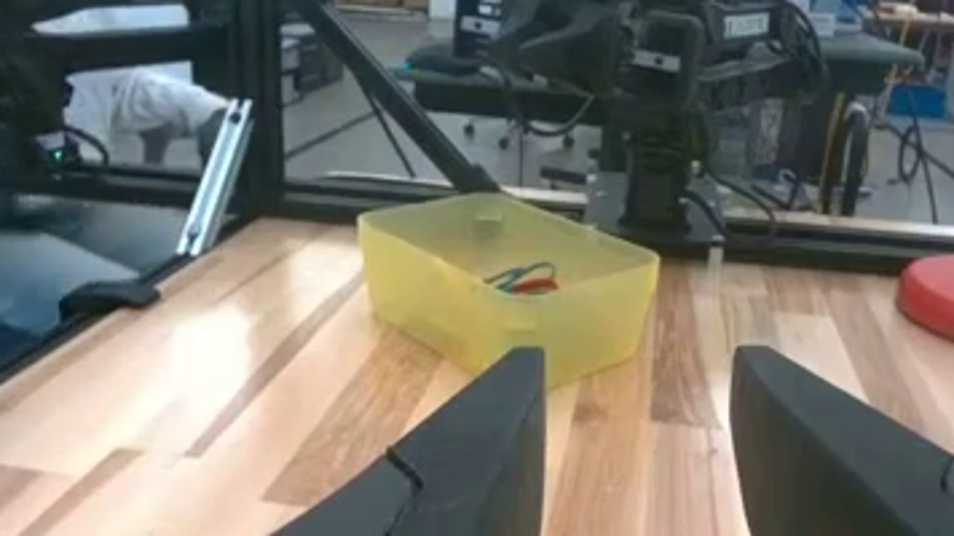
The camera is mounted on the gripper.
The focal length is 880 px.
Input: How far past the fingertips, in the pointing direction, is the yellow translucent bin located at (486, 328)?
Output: 14.2 inches.
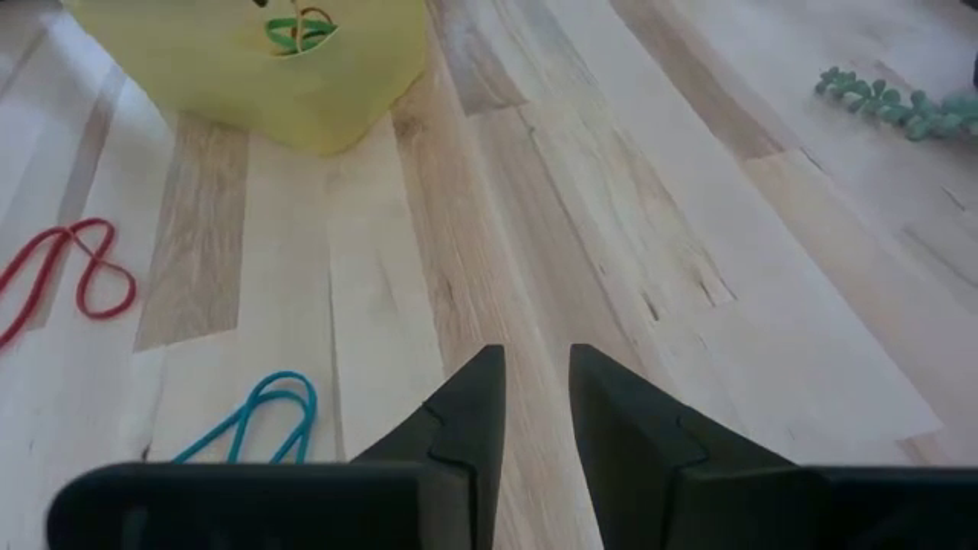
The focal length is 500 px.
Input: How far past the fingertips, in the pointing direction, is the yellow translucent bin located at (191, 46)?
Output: 8.0 inches.
